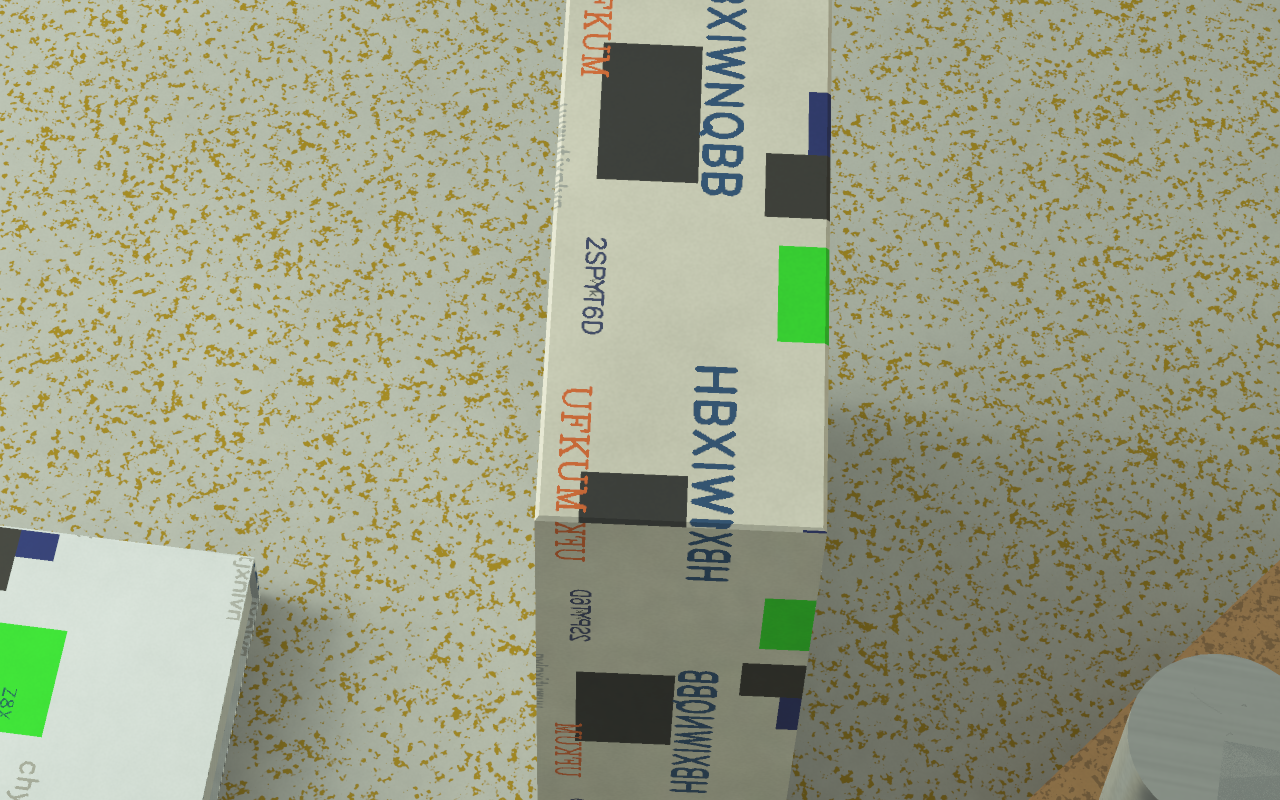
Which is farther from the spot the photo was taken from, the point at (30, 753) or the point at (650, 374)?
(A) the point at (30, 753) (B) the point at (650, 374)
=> (A) the point at (30, 753)
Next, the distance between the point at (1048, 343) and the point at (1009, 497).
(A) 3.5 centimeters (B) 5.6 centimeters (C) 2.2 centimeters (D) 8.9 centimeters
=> (B) 5.6 centimeters
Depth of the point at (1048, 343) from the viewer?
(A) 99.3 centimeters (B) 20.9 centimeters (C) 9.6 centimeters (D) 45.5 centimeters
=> (A) 99.3 centimeters
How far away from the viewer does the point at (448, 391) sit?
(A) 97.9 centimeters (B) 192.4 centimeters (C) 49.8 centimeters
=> (A) 97.9 centimeters
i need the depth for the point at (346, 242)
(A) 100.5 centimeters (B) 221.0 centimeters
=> (A) 100.5 centimeters
